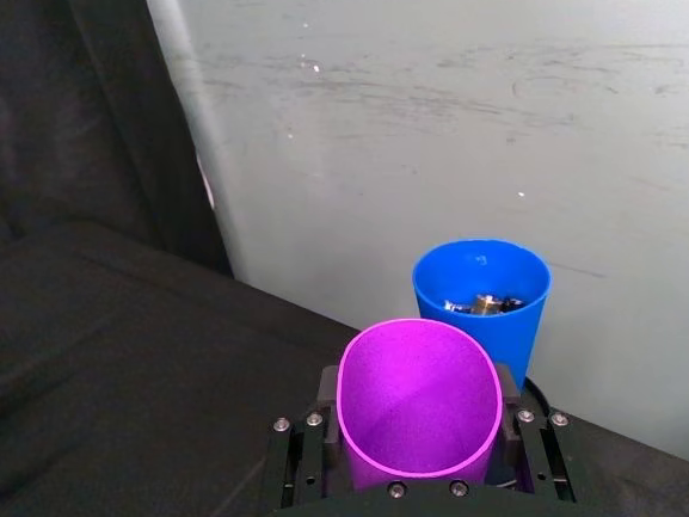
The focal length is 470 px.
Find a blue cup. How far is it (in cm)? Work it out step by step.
Pixel: (460, 270)
Endpoints: (431, 251), (537, 328)
Apparent size = sqrt((537 - 431)**2 + (328 - 251)**2) = 131 px
Physical size ~ 6.2 cm
Distance from the camera = focal length * physical size / apparent size = 470 * 6.2 / 131 = 22.2 cm
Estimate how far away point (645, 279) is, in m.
0.540
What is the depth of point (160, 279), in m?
0.559
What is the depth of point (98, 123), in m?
0.718
